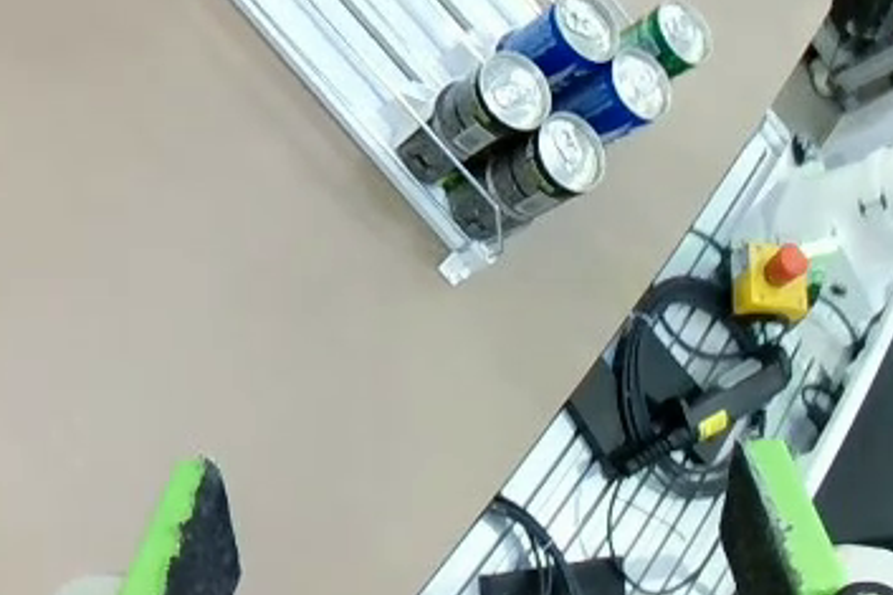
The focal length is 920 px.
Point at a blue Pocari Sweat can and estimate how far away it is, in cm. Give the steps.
Pixel: (567, 39)
Endpoints: (543, 13), (584, 74)
Apparent size = √((584 - 543)² + (74 - 13)²) = 73 px
True size ≈ 4.8 cm
Distance = focal length × true size / apparent size = 920 × 4.8 / 73 = 60.5 cm
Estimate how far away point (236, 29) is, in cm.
61.7
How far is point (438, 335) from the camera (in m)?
0.623
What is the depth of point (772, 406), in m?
0.956
